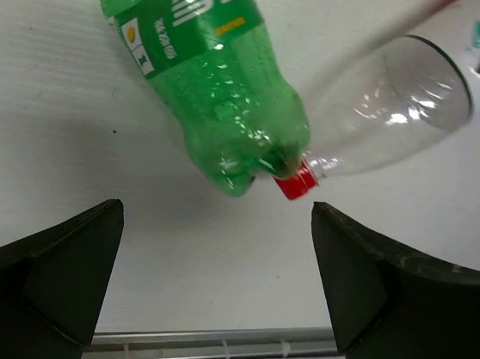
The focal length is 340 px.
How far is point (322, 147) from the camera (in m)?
0.19
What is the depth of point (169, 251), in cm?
25.0
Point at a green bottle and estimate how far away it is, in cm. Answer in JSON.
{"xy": [187, 19], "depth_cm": 12.3}
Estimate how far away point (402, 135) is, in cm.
18.4
